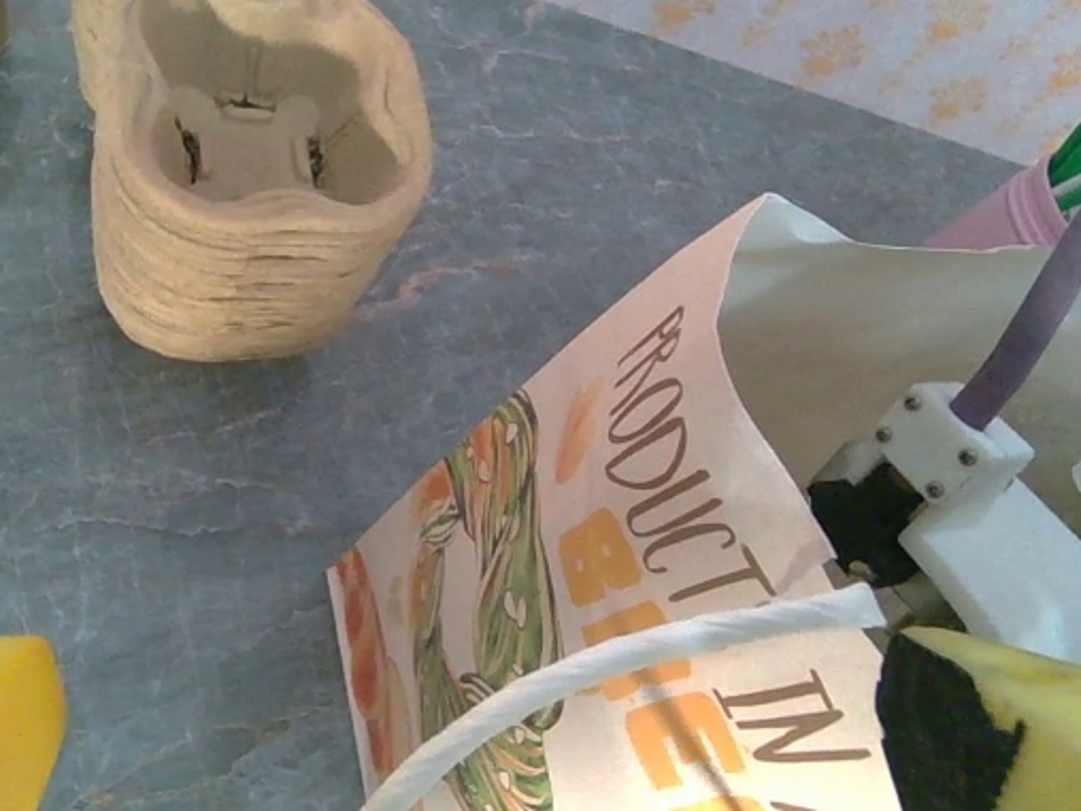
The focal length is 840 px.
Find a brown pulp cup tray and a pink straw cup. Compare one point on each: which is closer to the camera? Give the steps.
Brown pulp cup tray: pixel (262, 128), depth ≈ 31.5 cm
Pink straw cup: pixel (1020, 216), depth ≈ 44.4 cm
Depths: 31.5 < 44.4
Answer: brown pulp cup tray
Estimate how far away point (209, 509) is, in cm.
34.9
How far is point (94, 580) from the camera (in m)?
0.320
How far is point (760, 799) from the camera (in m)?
0.147
